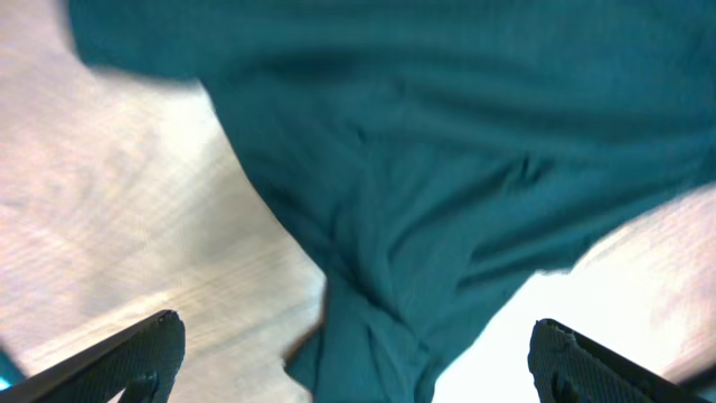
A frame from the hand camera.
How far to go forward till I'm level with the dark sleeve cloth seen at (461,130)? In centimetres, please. 26.1
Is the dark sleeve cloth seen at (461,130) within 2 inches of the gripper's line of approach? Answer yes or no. no
